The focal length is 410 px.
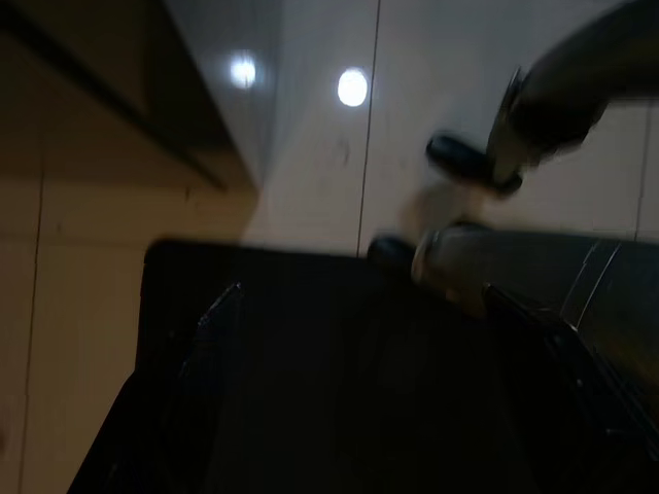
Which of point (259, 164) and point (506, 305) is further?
point (259, 164)

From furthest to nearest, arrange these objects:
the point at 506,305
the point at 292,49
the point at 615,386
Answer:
the point at 292,49
the point at 506,305
the point at 615,386

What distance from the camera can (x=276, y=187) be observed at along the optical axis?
0.771 meters

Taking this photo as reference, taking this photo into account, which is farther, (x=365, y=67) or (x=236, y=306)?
(x=365, y=67)

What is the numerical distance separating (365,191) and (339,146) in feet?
0.323

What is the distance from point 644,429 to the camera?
63 mm

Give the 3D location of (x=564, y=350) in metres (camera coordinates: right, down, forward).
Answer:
(0.044, 0.019, 0.077)

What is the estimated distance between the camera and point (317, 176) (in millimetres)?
781

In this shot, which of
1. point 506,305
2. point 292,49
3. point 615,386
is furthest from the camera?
point 292,49

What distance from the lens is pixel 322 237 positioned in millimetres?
789

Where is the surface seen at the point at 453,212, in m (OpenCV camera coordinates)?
(0.237, -0.068, 0.807)

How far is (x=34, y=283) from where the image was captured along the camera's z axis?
30.60 inches

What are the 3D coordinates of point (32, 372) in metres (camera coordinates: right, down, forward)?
(-0.575, 0.239, 0.782)

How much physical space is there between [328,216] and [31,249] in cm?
56.6

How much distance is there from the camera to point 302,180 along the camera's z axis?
77.7 cm

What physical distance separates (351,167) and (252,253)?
0.814 feet

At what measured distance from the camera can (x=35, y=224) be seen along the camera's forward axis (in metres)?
0.767

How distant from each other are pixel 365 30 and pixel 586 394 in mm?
824

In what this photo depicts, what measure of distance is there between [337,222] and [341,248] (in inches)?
1.96

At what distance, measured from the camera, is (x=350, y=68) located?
0.774 metres

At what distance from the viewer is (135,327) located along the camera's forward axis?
0.775 metres

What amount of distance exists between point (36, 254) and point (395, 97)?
2.446ft
